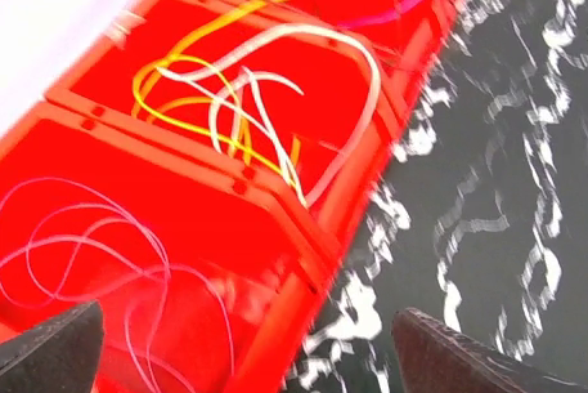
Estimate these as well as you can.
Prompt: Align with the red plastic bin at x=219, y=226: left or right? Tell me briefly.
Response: Easy: left.

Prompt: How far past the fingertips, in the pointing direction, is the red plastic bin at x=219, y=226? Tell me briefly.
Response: Close to 10.5 cm.

